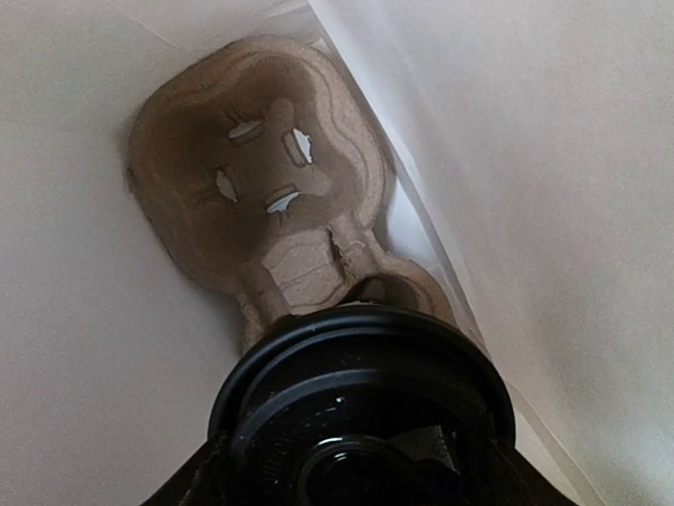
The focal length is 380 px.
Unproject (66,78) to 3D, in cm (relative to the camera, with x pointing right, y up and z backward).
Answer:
(-16.4, 10.4, -17.2)

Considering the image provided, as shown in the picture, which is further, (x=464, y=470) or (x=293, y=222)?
(x=293, y=222)

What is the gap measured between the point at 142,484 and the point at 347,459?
0.200 meters

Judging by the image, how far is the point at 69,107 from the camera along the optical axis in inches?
6.86

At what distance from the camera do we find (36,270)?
172mm

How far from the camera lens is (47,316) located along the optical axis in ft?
0.570

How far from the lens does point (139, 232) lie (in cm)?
19.1

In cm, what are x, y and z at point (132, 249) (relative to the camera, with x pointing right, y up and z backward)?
(-11.4, 0.2, -19.0)

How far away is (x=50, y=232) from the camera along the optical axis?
0.571 feet

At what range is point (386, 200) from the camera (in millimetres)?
233

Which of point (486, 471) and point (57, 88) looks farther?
point (57, 88)

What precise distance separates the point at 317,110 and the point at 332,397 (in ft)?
0.608

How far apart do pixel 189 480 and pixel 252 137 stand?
0.184 m

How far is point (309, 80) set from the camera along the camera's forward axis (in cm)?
21.8

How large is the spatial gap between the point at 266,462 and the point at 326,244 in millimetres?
157

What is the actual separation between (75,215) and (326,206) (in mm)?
149

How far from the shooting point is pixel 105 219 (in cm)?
18.5

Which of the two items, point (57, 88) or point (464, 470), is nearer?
point (464, 470)

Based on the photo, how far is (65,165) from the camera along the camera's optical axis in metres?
0.176

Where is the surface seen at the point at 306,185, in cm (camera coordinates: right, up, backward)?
(-1.8, 3.9, -22.0)
